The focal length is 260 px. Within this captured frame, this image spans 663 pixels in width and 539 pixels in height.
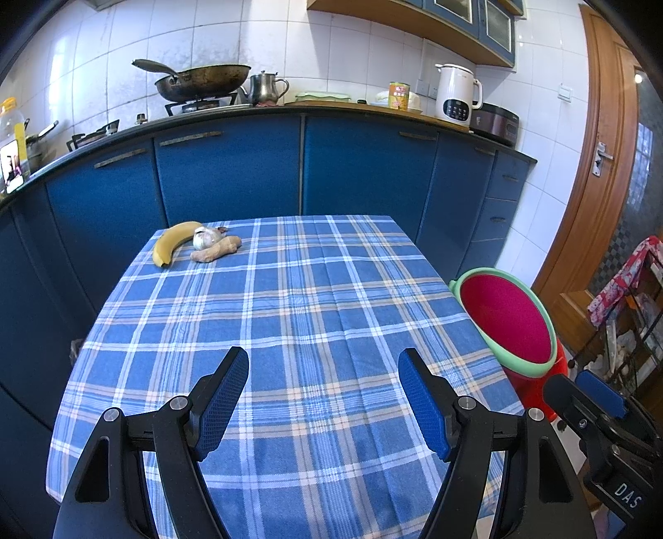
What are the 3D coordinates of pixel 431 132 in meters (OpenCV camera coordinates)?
(0.348, -0.495, 0.681)

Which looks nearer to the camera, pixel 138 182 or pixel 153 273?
pixel 153 273

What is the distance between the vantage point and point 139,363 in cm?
23.0

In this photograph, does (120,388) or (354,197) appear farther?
(354,197)

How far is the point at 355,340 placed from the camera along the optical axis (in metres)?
0.287

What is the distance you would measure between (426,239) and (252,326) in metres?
0.874

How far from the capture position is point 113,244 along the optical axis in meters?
0.528

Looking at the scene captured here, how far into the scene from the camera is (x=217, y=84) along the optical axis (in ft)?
1.749

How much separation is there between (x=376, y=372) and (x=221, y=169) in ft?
1.894

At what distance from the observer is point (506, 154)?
0.843 m

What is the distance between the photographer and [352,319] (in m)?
0.312

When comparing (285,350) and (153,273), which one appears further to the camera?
(153,273)

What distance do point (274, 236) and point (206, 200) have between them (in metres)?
0.281

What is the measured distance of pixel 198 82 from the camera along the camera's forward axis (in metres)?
0.488

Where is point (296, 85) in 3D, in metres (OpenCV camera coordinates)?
(-0.130, -0.859, 0.858)

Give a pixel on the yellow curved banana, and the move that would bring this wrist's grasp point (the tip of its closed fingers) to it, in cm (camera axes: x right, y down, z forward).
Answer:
[172, 243], offset (-28.2, -10.9, 27.6)

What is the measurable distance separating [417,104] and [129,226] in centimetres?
114.6

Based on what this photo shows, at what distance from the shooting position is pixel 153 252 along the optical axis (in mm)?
370
